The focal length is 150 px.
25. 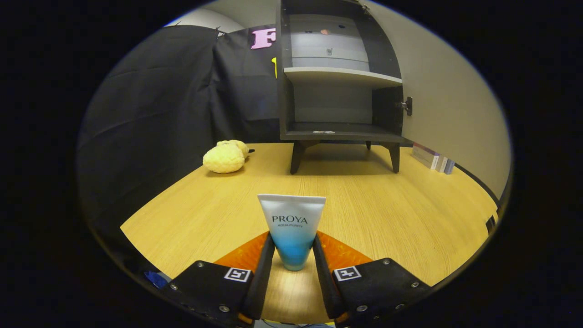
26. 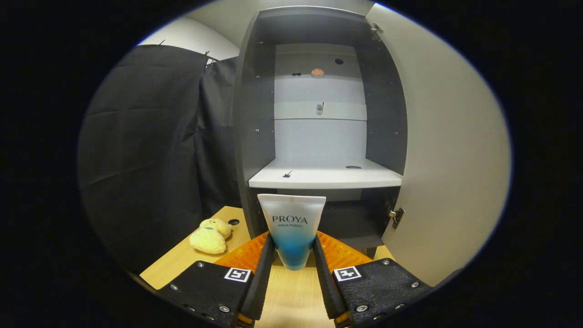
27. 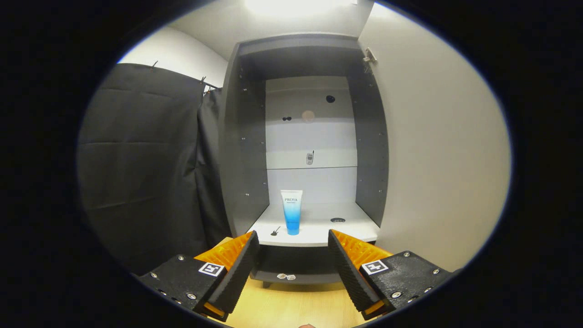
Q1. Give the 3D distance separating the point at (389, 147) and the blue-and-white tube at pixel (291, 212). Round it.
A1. 0.26 m

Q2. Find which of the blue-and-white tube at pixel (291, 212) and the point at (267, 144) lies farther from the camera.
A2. the point at (267, 144)

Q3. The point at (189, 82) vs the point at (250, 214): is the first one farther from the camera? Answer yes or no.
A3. yes

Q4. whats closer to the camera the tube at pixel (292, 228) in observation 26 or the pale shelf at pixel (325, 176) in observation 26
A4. the tube

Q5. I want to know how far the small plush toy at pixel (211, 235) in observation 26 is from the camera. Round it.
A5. 0.37 m

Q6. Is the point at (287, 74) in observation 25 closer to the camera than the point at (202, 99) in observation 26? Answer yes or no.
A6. yes

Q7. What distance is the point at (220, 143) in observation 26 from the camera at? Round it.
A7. 0.77 m

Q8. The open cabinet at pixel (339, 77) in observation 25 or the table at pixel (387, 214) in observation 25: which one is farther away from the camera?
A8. the open cabinet

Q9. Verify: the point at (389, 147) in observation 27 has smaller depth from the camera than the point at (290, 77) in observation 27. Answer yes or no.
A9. yes

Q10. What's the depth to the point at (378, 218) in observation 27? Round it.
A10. 0.32 m

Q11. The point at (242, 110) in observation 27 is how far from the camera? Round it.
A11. 0.34 m

